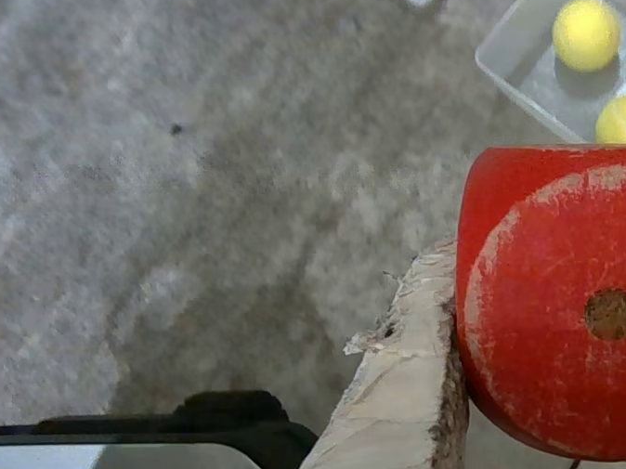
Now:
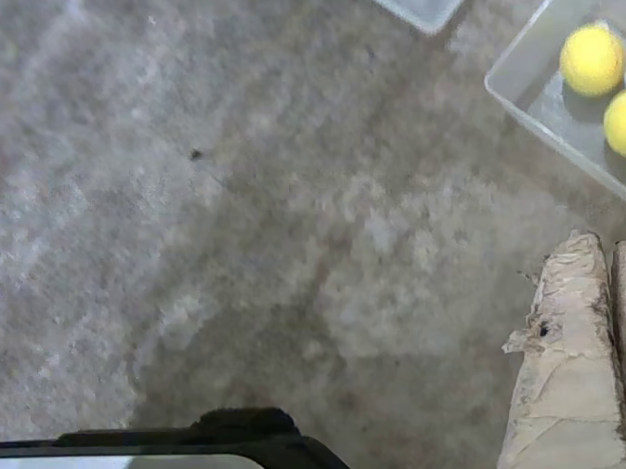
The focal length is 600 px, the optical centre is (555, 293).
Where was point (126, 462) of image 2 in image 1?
[101, 450]
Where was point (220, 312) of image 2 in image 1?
[204, 292]
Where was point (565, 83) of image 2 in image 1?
[558, 57]
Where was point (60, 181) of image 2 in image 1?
[35, 155]
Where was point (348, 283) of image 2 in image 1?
[335, 264]
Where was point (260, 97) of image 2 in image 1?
[242, 70]
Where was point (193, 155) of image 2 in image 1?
[174, 130]
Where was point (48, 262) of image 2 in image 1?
[24, 239]
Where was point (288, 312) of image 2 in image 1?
[274, 293]
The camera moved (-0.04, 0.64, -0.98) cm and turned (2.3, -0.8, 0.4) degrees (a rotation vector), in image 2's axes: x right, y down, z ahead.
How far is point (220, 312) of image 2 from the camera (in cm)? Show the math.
Match in image 1: (204, 292)
Lens distortion: small
With the camera's turn undone = (204, 292) rotated by (-2.3, 0.8, -0.4) degrees = (215, 318)
Parallax in y = 318 - 312 = 6 px, too small to triangulate
Estimated depth ≈ 62.9 cm
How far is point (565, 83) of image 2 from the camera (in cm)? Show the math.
Match in image 1: (558, 57)
Lens distortion: small
With the camera's turn undone = (558, 57) rotated by (-2.3, 0.8, -0.4) degrees = (565, 84)
Parallax in y = 84 - 83 = 1 px, too small to triangulate
Estimated depth ≈ 62.3 cm
